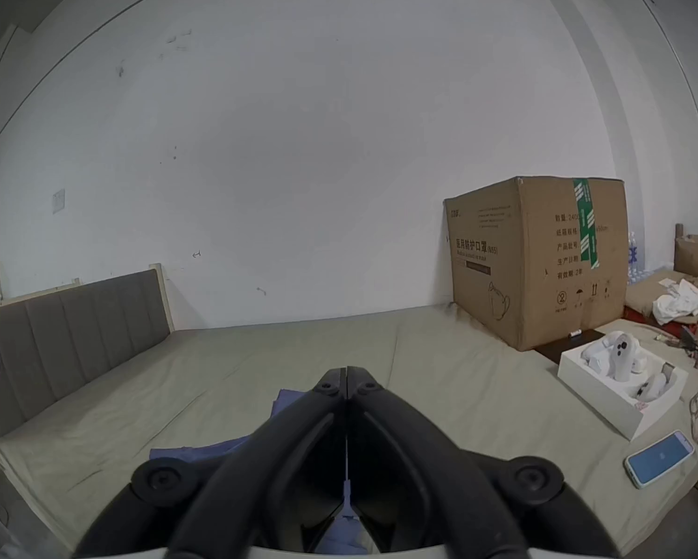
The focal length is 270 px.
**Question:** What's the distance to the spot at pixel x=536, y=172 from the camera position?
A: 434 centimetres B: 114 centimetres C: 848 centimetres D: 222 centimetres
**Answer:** B

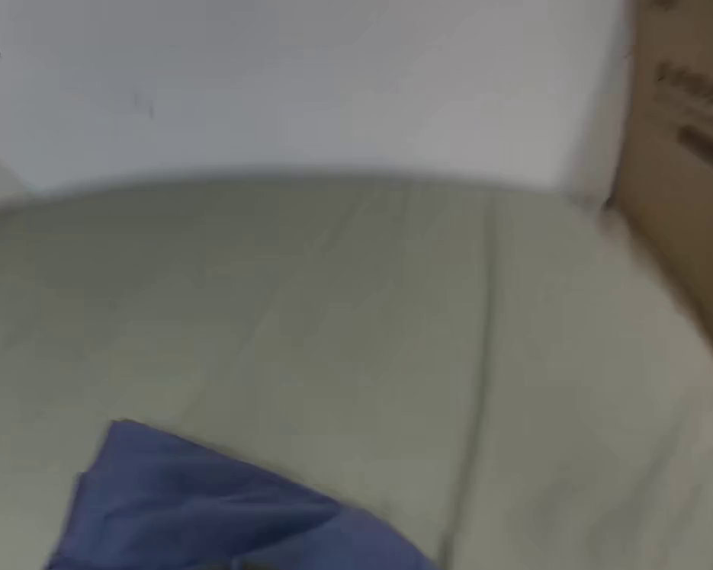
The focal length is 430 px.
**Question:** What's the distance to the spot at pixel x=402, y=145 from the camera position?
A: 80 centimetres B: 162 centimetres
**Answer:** A

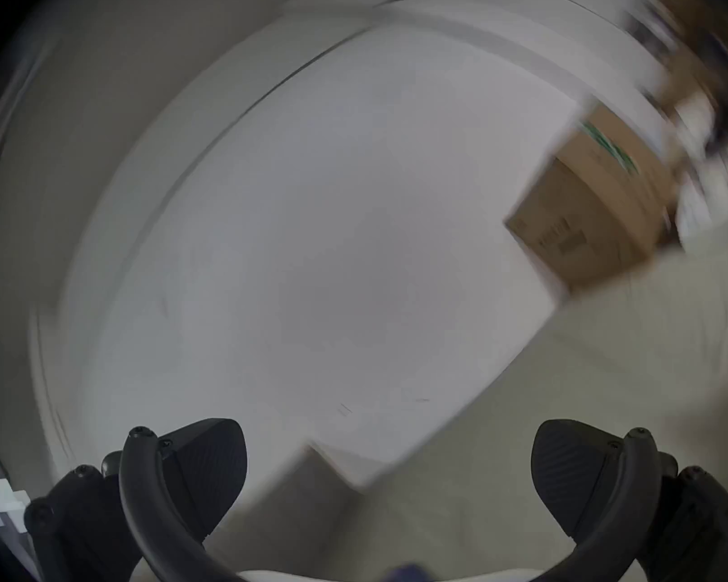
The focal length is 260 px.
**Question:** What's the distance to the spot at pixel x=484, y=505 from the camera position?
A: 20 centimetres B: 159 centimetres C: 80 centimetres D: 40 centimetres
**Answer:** D

